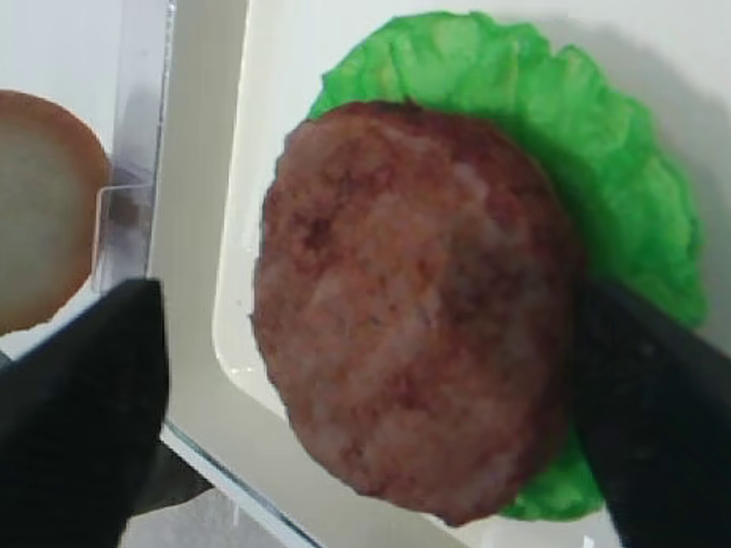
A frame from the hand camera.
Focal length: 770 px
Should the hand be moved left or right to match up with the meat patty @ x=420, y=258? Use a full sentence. The side of the gripper that the meat patty @ x=420, y=258 is on is the right.
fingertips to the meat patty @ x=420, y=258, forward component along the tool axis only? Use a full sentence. Ignoring sideways offset, the meat patty @ x=420, y=258 is ahead of the fingertips along the gripper's pointing direction by 3.9 centimetres.
